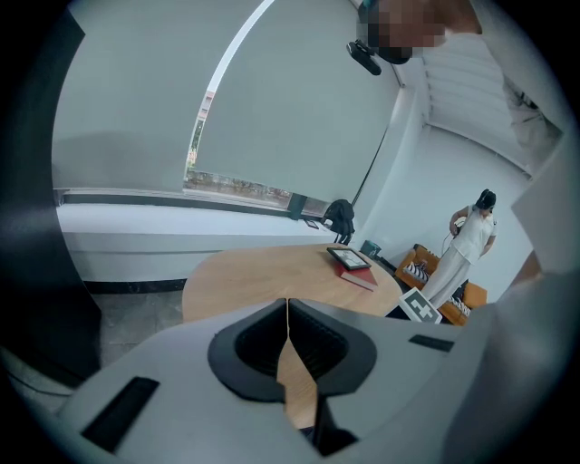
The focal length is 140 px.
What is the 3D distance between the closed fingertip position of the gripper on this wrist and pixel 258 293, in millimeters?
244

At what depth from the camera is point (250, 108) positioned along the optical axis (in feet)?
1.697

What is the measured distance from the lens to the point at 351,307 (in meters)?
0.374

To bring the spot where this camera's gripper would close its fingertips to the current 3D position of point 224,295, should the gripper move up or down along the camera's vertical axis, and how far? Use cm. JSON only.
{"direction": "down", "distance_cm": 8.7}

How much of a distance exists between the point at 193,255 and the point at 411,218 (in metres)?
2.819

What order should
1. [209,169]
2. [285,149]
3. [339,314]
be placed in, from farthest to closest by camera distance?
[285,149] > [209,169] > [339,314]

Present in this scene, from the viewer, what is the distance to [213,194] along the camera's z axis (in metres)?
0.798

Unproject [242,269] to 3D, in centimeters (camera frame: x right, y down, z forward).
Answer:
(-12.4, 10.3, 37.4)

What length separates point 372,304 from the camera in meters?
0.417

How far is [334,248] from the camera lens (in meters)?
0.637

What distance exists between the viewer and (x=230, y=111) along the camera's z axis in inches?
18.94

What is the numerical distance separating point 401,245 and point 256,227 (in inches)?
95.92

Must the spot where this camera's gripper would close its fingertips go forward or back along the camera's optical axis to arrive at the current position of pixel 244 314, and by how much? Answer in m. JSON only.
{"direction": "back", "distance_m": 0.032}

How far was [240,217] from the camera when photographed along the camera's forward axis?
0.827 m

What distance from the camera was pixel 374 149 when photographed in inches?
49.84

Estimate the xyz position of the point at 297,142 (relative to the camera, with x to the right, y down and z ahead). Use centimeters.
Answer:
(7.4, -57.2, 76.2)

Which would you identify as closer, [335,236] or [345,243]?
[335,236]

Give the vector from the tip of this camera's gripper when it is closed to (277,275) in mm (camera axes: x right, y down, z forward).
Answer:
(-33, 76, 295)

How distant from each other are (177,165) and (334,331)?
76.4 centimetres

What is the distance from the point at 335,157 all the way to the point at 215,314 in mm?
1245

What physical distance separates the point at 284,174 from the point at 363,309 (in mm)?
827

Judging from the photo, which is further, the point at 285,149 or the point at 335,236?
the point at 335,236

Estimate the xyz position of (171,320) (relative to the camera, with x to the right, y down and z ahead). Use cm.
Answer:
(-55.8, 42.5, 48.3)

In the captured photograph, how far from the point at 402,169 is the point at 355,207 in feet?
3.297

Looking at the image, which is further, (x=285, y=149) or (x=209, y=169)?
(x=285, y=149)

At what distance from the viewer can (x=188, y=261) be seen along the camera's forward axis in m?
0.571

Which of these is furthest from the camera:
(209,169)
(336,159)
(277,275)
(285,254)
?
(336,159)
